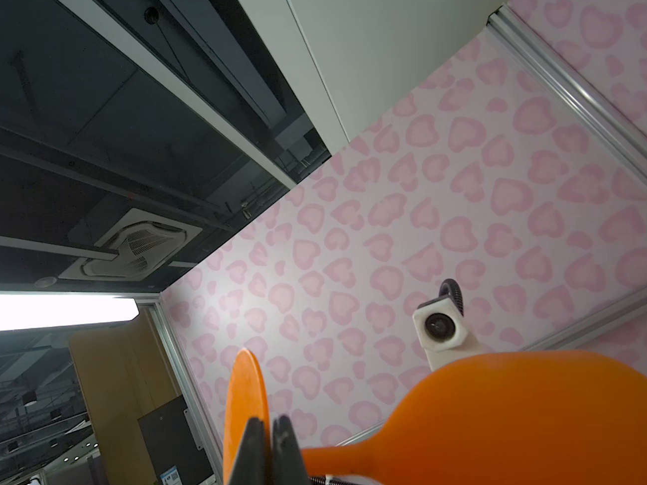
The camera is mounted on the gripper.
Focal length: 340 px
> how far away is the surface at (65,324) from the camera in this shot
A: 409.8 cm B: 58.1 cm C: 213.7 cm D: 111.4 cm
B
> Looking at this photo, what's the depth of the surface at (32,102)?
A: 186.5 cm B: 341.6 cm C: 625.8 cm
A
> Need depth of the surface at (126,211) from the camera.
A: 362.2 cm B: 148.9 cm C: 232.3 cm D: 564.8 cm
C
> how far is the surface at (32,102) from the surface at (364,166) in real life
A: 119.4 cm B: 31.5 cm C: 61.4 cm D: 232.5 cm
D
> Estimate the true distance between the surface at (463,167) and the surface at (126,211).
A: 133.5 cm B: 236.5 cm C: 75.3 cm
B
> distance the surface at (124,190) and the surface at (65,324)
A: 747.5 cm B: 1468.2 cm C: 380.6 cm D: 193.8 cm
D
